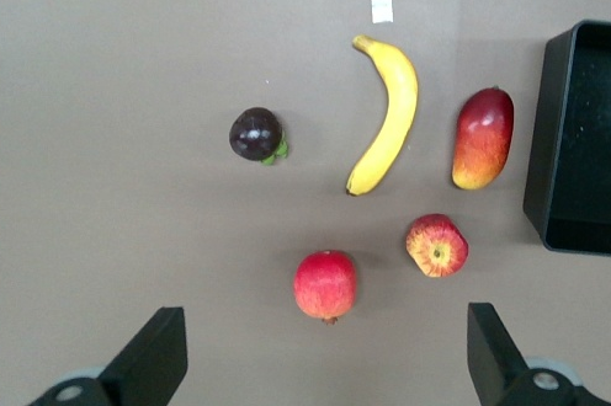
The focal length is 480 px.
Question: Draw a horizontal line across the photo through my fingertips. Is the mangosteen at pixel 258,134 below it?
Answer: no

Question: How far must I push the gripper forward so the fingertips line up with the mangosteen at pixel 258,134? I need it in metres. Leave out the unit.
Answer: 0.373

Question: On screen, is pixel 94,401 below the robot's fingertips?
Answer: yes

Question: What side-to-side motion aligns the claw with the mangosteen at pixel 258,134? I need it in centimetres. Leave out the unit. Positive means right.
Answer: -10.4

